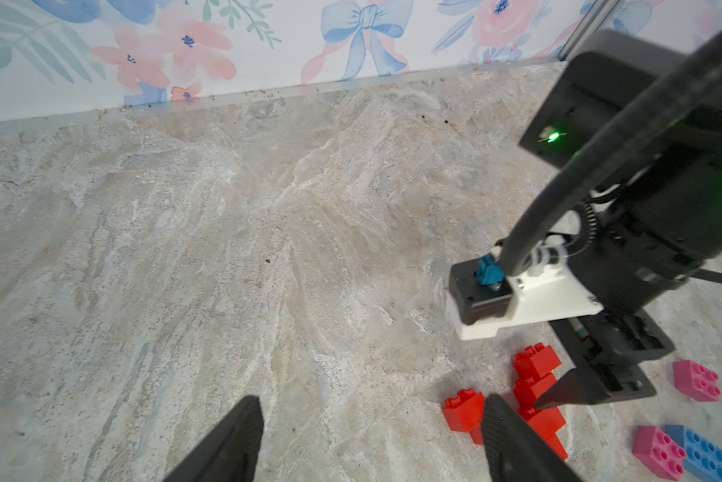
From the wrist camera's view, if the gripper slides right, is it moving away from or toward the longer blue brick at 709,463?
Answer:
Toward
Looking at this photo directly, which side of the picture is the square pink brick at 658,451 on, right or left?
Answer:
Right
